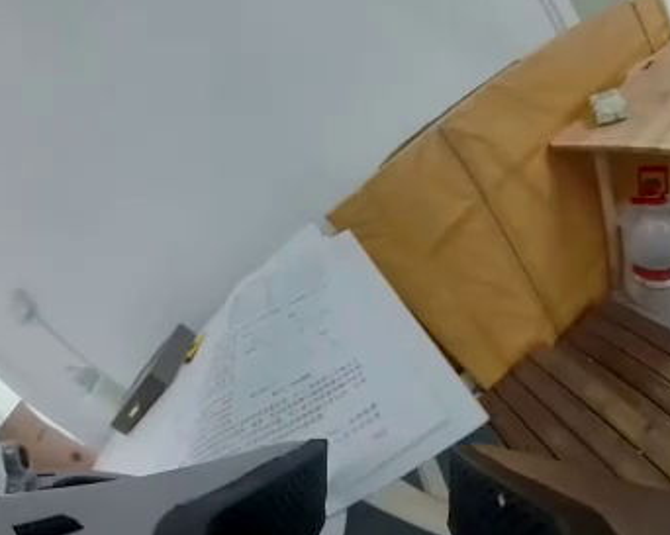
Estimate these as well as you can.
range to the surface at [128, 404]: 53.5 centimeters
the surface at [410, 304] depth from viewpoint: 80.0 centimeters
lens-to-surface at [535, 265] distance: 83.1 centimeters
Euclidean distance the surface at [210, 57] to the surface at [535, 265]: 109.4 centimeters
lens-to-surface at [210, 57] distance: 63.5 centimeters
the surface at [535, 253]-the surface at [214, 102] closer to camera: the surface at [214, 102]
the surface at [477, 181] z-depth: 74.6 centimeters
